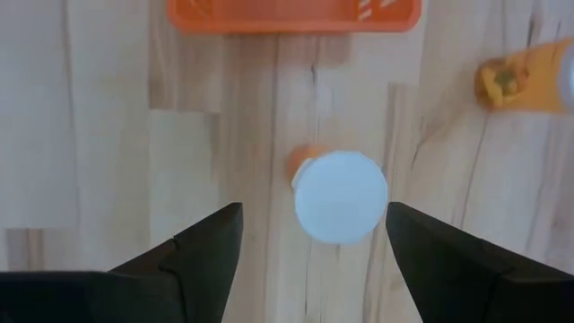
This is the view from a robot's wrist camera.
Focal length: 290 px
**Is the tool tip left of the upright bottle? Write 1 for yes and 0 for no.**
1

**What's the approach-axis offset to the upright bottle from the fingertips?**
about 0.024m

